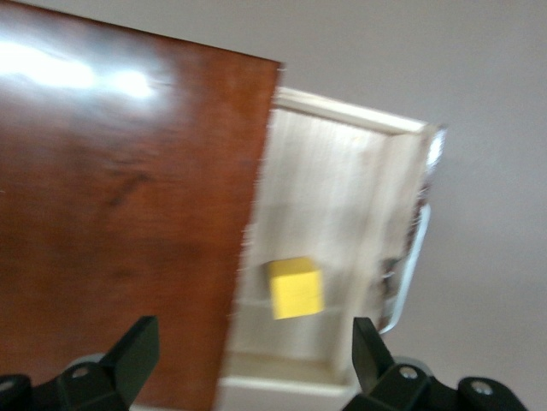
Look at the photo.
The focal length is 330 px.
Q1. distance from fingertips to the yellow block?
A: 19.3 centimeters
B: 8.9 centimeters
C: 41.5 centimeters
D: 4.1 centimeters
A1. A

